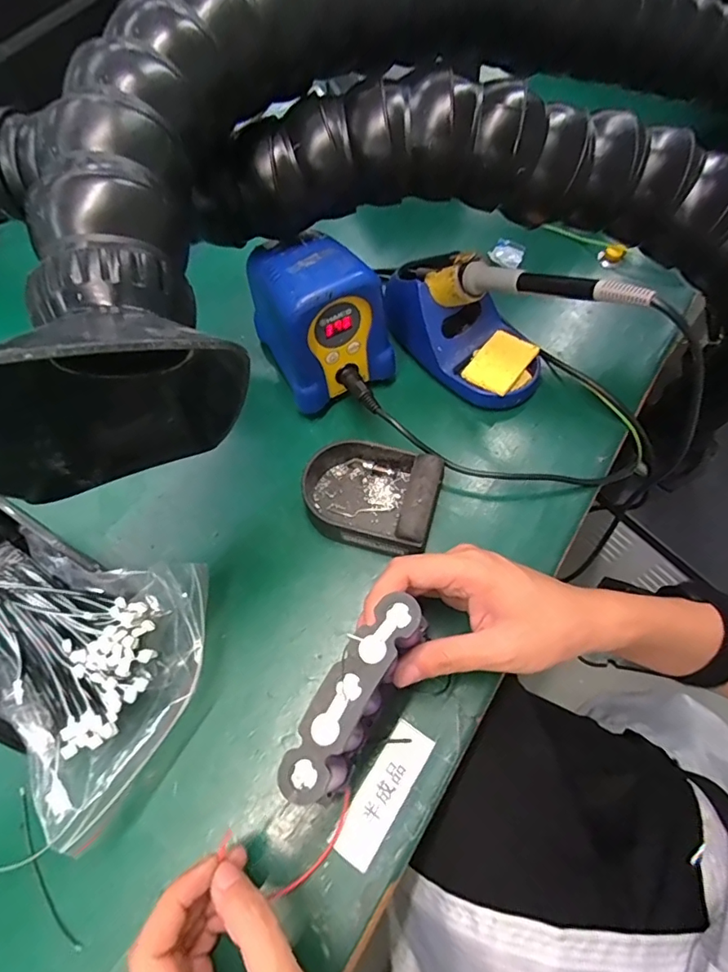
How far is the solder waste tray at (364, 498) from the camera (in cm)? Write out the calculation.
Endpoints: (303, 477), (435, 510)
True size ≈ 10.4 cm
Size in the image = √((435 - 303)² + (510 - 477)²) = 136 px
Focal length ≈ 520 px
Distance from the camera = focal length · true size / size in the image = 520 · 10.4 / 136 = 39.8 cm
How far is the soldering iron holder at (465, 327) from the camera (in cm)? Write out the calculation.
Endpoints: (417, 260), (501, 410)
True size ≈ 14.5 cm
Size in the image = √((501 - 417)² + (410 - 260)²) = 172 px
Distance from the camera = focal length · true size / size in the image = 520 · 14.5 / 172 = 43.8 cm
